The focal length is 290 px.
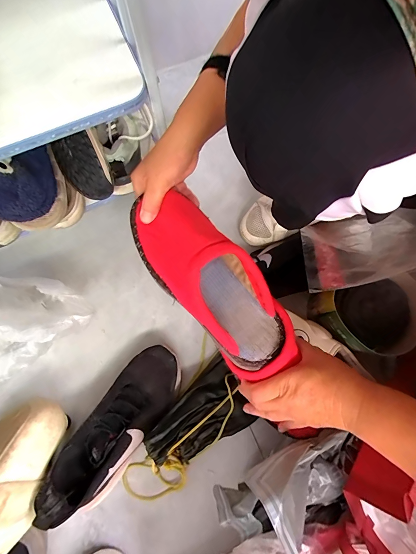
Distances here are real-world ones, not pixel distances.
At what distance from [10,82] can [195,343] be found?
0.453 m

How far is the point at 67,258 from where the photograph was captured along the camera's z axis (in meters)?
0.536

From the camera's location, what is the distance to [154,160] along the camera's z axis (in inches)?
13.30

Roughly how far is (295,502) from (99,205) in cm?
53.4

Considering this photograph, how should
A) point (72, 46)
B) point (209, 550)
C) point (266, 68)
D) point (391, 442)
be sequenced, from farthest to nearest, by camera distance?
1. point (209, 550)
2. point (72, 46)
3. point (391, 442)
4. point (266, 68)

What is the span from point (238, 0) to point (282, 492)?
2.760 feet

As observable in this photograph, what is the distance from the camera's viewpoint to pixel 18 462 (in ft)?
1.243

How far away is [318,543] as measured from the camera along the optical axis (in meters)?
0.383

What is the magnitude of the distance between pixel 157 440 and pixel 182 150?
392 millimetres

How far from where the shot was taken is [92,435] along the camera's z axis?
1.393 feet

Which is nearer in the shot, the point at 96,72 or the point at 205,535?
the point at 96,72

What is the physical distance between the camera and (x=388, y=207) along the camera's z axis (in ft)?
0.684

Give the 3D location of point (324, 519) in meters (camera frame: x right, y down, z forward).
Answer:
(0.158, 0.327, 0.391)

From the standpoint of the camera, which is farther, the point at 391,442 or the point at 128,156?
the point at 128,156

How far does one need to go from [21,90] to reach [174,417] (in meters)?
0.486

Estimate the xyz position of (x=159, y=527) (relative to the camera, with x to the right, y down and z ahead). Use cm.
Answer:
(-7.5, 39.2, 45.2)

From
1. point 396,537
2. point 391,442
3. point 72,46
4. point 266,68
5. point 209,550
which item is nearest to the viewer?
point 266,68

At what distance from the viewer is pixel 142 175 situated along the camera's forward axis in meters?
0.348

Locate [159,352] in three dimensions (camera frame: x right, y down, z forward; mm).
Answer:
(-79, 124, 473)

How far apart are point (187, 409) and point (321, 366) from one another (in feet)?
0.767

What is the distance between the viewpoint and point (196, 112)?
33.6 centimetres

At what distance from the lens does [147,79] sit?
0.352 meters

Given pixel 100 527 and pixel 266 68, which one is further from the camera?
pixel 100 527
